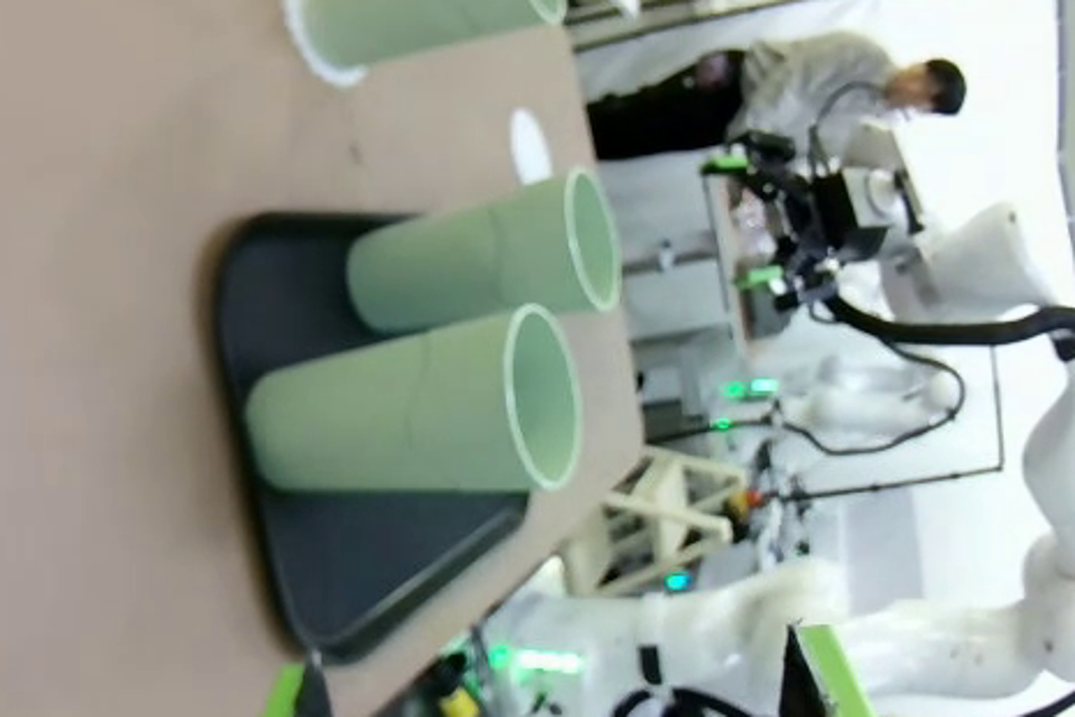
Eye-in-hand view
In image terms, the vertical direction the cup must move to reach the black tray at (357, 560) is down.
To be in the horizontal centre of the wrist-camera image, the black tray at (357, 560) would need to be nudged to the right.
